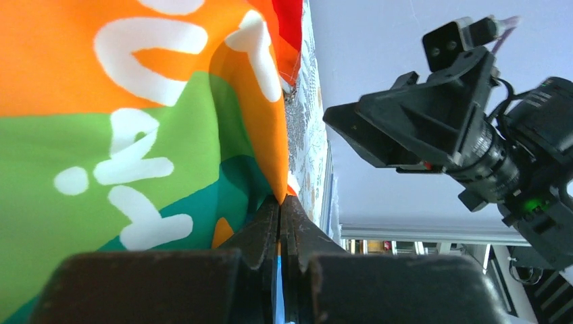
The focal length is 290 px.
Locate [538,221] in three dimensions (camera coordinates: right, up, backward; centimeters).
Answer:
(22.4, -5.0, -25.6)

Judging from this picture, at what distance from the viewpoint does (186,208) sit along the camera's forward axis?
0.315 ft

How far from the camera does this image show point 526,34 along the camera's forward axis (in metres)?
0.408

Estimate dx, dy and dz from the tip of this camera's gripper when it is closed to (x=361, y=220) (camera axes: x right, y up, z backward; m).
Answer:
(0.194, -0.125, -0.607)

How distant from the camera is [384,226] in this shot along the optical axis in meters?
0.759

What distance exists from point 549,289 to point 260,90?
2.676 meters

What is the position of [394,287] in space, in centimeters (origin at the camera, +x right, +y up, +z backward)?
(1.1, -1.3, -3.0)

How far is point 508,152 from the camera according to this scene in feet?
0.820

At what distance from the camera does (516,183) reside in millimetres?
259

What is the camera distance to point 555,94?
24.3cm

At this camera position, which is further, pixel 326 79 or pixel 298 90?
pixel 326 79

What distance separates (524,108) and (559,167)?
5.9 centimetres

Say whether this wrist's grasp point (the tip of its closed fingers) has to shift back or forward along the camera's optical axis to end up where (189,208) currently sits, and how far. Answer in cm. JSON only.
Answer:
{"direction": "back", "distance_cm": 5.2}

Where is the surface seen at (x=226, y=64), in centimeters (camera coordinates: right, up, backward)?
(-2.4, 3.8, -11.0)

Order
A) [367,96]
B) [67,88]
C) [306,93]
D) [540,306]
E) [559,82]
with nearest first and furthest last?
[67,88], [367,96], [559,82], [306,93], [540,306]

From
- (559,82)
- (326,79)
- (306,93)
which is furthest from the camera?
(326,79)

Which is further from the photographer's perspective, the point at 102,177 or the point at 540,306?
the point at 540,306

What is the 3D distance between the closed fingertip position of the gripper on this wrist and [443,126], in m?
0.134

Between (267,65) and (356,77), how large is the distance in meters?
0.411

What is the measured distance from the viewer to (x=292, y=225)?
0.324ft

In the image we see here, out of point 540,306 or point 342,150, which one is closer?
point 342,150

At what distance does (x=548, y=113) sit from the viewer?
24.2 cm

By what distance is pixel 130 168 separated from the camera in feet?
0.250

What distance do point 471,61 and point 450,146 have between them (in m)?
0.070

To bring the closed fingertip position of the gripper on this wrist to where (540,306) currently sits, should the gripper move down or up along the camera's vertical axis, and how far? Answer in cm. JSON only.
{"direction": "down", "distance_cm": 94.1}

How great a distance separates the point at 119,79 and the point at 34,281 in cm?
4.7

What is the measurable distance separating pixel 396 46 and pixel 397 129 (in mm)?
310
